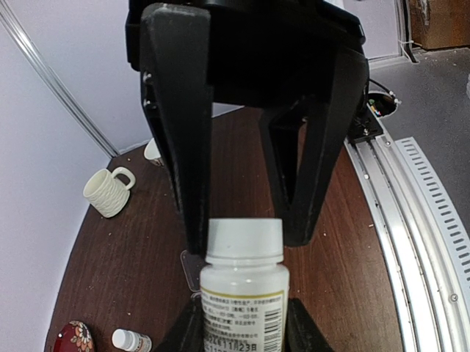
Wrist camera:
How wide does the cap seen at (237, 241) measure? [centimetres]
About 1.4 cm.
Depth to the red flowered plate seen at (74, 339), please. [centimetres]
About 35.3 cm.
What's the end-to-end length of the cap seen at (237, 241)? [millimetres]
About 25 mm.
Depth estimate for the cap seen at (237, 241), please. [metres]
About 0.077 m.
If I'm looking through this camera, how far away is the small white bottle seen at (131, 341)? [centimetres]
About 28.1 cm.
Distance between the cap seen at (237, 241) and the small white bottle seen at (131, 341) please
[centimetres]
About 33.1 cm.
